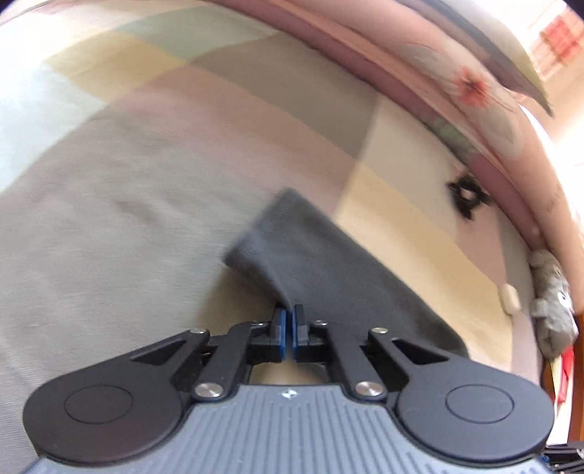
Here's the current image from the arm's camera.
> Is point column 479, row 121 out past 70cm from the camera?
Nope
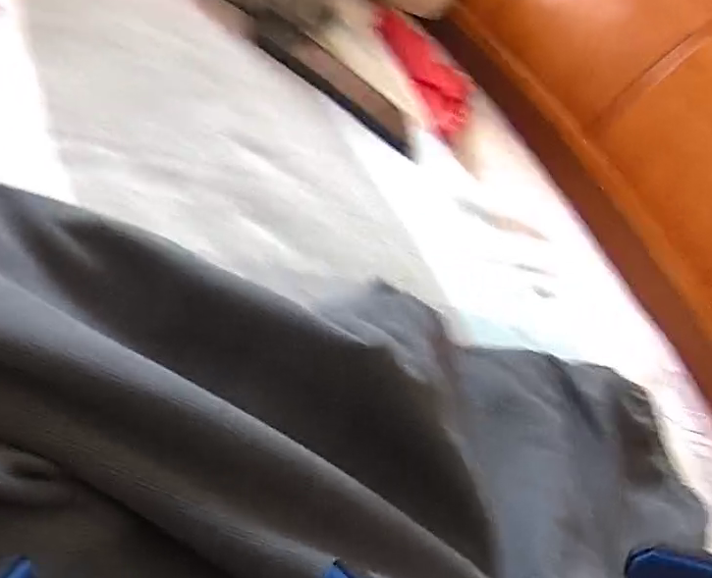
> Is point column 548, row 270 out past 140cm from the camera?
Nope
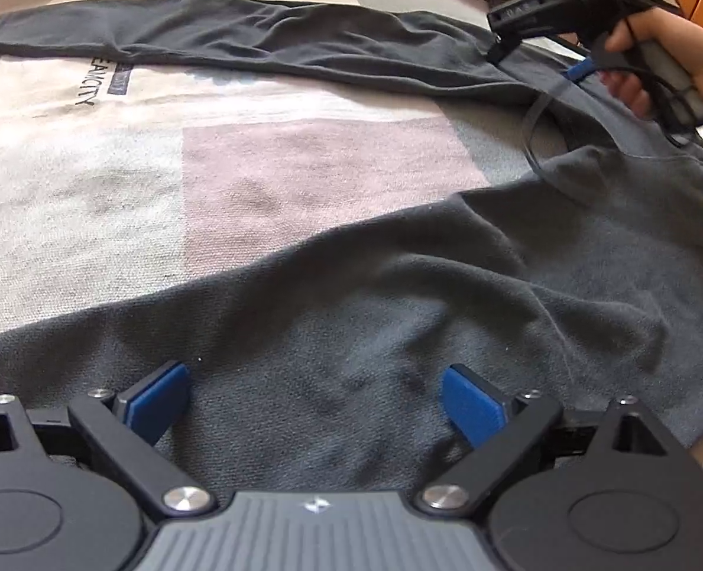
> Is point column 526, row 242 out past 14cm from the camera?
Yep
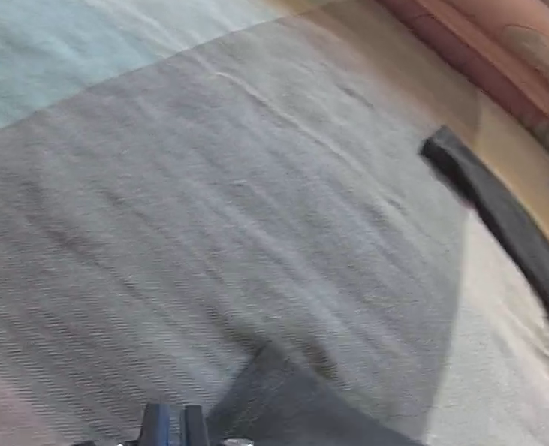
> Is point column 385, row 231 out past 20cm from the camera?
Yep
